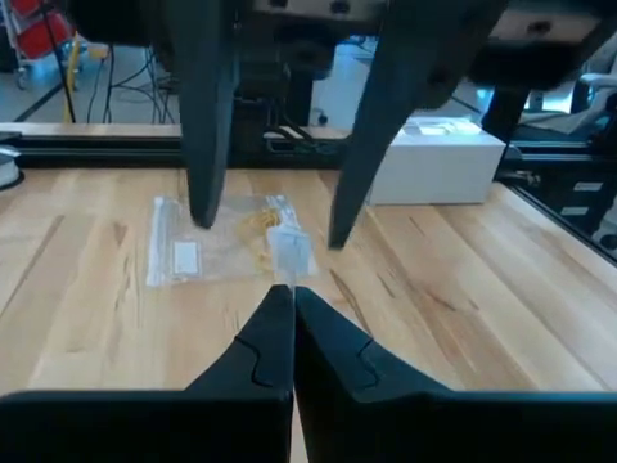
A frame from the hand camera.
In gripper-forward terms, how far away is the white box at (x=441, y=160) from the tips?
39.4 centimetres
The white box is on the left or the right of the end effector?
right
How far apart are the jaw tips and the white label at (x=188, y=268)?
28.5 centimetres
